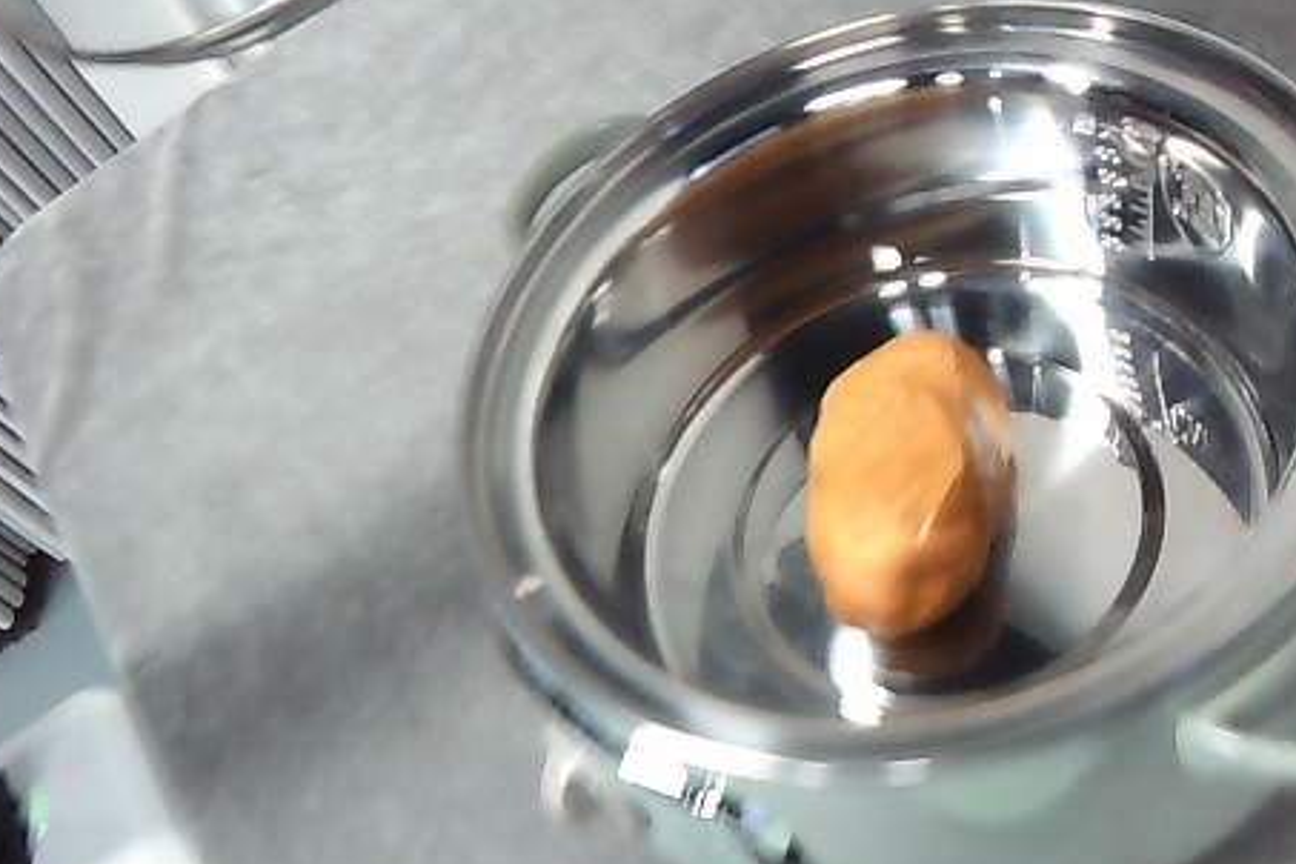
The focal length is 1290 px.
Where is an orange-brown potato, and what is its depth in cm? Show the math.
Position in the image: (908, 510)
Endpoints: (909, 333), (909, 633)
Apparent size = 633 - 333 = 300 px
Real size: about 8.6 cm
Distance = focal length * real size / apparent size = 1290 * 8.6 / 300 = 37.0 cm
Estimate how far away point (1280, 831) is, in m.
0.375
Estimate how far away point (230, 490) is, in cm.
57.1
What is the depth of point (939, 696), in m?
0.393
